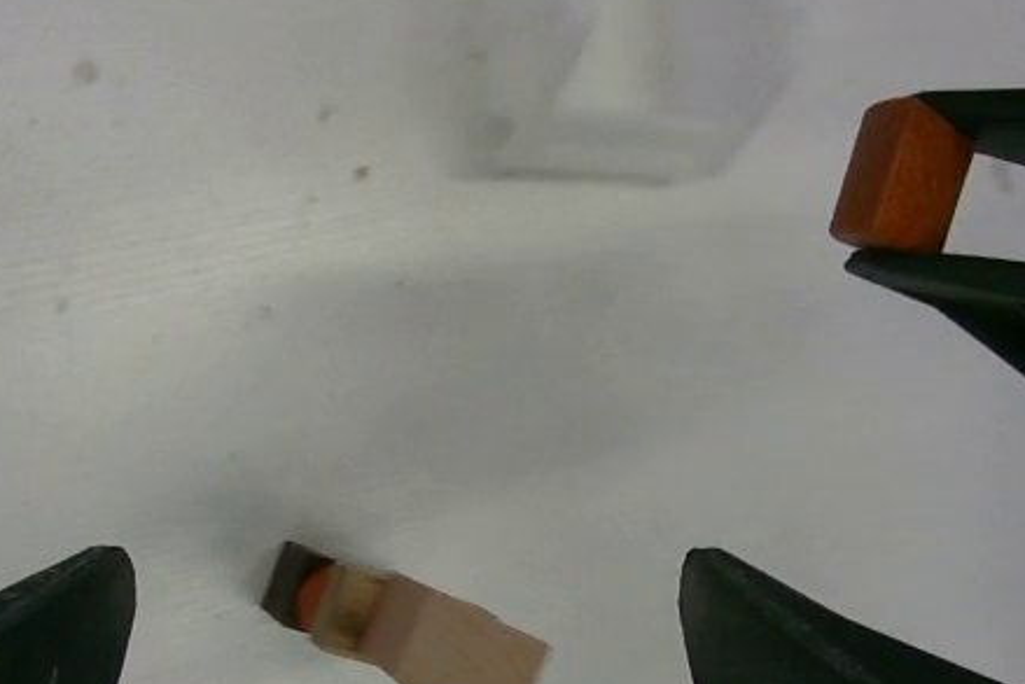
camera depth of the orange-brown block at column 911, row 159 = 21.6cm
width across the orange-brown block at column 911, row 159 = 2.7cm
